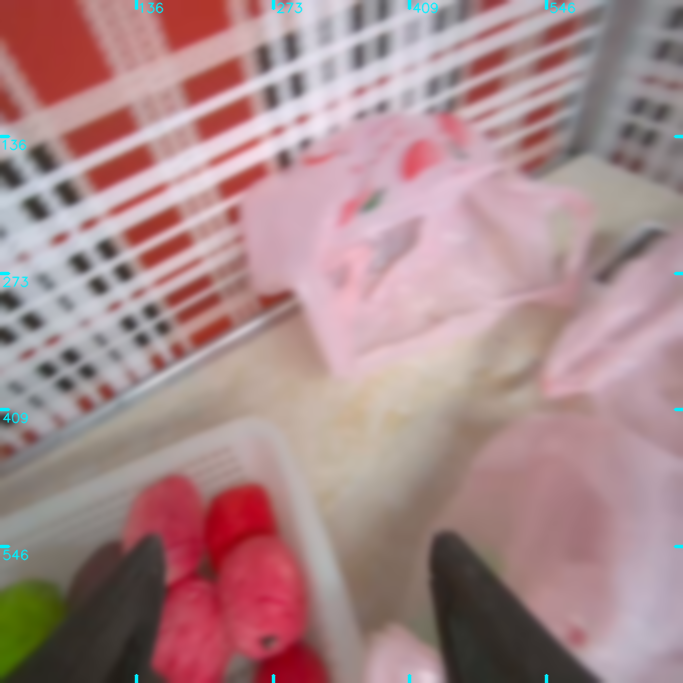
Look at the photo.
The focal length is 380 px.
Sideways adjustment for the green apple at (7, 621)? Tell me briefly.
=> 20 centimeters left.
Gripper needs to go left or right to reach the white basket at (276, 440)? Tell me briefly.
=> Hmm, left.
